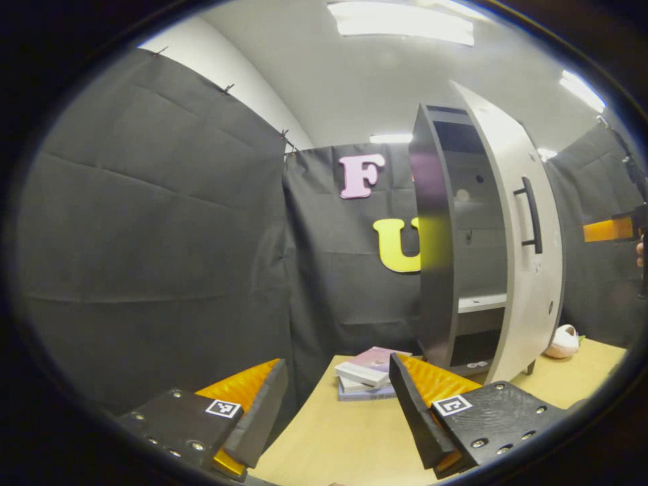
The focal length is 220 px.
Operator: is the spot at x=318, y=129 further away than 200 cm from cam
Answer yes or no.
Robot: Yes
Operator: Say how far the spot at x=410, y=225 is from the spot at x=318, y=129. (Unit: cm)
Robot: 273.7 cm
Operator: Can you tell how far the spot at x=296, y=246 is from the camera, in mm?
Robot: 1216 mm
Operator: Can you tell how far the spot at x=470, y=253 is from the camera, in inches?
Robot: 25.9 in
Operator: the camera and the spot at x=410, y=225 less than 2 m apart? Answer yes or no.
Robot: Yes
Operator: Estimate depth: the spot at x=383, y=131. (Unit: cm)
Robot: 285.8 cm
